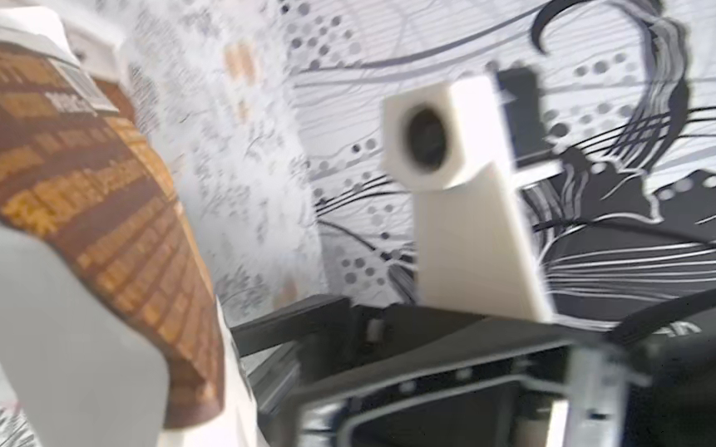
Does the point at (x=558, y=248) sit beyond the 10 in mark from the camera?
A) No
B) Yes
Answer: B)
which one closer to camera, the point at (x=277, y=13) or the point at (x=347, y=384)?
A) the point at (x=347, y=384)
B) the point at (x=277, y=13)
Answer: A)
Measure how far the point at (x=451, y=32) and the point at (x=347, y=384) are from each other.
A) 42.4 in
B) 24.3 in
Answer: B)
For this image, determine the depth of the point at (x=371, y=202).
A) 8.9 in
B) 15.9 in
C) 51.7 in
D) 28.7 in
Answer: D)
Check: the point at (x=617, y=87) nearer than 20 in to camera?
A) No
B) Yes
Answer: A)
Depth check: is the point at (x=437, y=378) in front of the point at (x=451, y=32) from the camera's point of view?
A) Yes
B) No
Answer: A)
